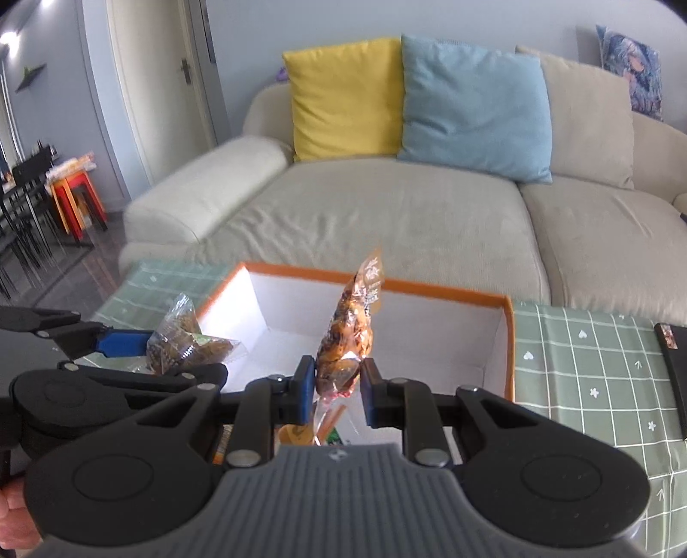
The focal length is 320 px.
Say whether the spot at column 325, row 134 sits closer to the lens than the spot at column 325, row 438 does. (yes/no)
no
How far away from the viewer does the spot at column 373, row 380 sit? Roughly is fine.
10cm
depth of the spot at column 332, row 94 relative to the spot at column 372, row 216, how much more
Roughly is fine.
24cm
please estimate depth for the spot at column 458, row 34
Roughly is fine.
86cm
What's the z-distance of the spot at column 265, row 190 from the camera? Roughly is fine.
87cm
